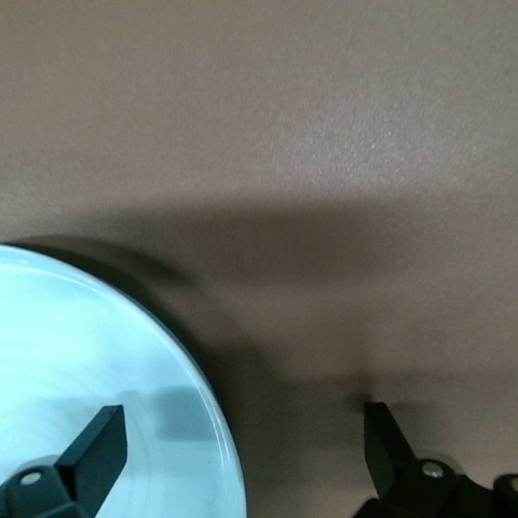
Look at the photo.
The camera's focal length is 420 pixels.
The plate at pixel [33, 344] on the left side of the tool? Yes
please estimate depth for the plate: Approximately 6.2 inches
